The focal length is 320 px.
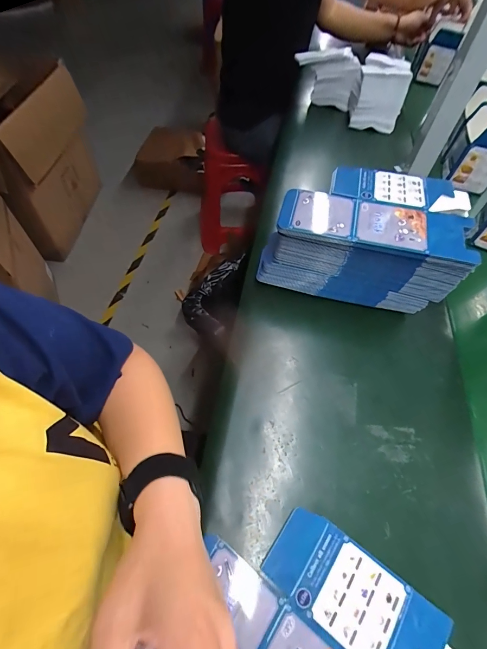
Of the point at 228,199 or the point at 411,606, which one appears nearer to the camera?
the point at 411,606

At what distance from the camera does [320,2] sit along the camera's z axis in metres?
0.810

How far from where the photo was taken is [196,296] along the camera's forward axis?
2.403 feet

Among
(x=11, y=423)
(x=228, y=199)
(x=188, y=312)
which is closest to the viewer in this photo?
(x=11, y=423)

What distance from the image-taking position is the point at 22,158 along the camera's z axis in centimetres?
114.5

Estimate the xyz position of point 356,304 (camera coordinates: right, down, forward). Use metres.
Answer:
(0.171, -0.031, 0.480)

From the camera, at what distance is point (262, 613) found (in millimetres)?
293

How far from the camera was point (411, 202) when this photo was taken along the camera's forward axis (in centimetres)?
41.7

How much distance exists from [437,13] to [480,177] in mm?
563

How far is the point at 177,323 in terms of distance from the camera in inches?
50.00

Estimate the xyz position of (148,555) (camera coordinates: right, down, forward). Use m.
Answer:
(-0.053, 0.129, 0.176)

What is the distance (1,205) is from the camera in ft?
3.988

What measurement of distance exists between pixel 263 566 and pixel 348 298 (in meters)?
0.353

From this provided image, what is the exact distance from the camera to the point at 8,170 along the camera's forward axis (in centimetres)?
113.4

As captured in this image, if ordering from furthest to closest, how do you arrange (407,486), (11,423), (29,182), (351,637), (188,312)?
1. (29,182)
2. (188,312)
3. (407,486)
4. (351,637)
5. (11,423)

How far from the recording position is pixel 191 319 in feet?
2.360

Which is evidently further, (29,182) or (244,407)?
(29,182)

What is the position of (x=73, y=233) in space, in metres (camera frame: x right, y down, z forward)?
(-0.819, -0.438, 1.528)

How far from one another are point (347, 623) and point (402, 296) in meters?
0.372

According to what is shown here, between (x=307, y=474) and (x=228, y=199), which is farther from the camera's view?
(x=228, y=199)

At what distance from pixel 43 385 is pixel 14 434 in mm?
39

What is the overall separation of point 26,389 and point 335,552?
0.318 meters

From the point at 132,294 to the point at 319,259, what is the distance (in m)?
1.078
